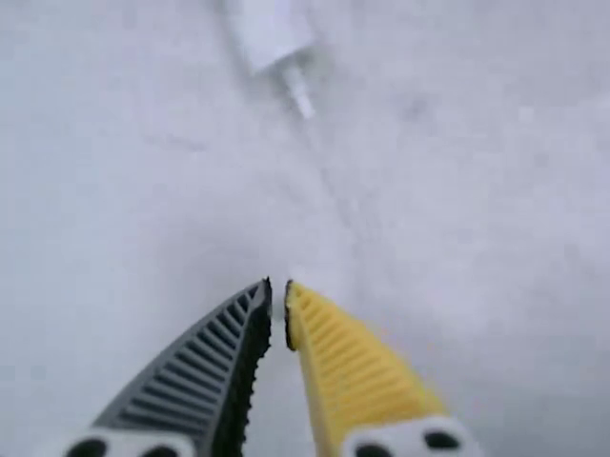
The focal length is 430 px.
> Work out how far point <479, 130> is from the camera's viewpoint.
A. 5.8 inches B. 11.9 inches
A.
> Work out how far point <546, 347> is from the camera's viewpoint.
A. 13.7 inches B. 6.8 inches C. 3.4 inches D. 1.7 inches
B.
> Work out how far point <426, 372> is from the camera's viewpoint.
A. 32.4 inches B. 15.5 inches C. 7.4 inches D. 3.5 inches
C.
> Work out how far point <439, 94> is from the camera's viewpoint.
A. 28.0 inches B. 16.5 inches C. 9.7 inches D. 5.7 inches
D.
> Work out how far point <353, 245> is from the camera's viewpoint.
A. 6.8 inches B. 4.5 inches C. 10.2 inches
A.
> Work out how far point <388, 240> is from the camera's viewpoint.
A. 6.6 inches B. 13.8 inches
A.
